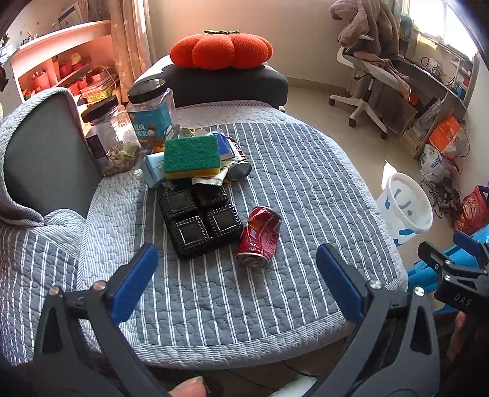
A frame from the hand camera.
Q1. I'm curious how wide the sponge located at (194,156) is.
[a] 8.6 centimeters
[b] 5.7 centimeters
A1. [a]

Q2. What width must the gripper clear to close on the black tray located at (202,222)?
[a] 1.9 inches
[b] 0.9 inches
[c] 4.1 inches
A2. [c]

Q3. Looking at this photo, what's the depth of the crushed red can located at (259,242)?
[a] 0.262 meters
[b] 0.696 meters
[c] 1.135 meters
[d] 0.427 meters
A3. [a]

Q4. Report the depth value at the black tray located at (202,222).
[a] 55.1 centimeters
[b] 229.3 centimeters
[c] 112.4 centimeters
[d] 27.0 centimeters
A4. [d]

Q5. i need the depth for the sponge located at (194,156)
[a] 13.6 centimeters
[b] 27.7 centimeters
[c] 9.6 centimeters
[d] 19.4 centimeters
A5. [b]

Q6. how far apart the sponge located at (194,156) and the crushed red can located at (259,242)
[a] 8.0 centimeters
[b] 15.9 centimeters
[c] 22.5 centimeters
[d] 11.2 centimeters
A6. [b]

